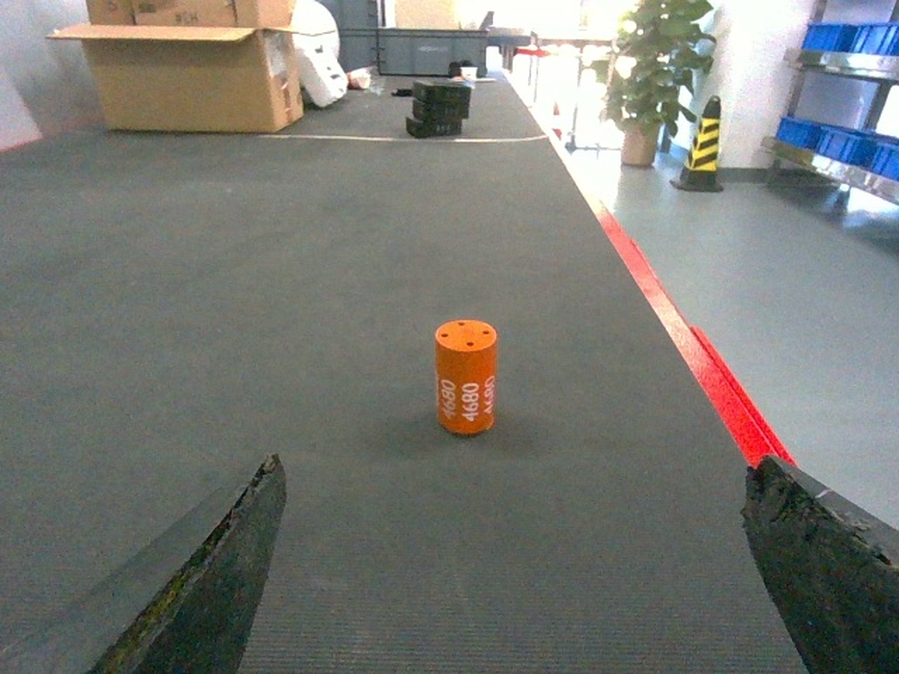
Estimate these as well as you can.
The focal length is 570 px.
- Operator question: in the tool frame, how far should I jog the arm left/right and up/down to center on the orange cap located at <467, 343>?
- It's 7 mm left and 128 mm down.
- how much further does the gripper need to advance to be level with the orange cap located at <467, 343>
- The orange cap located at <467, 343>: 274 mm.
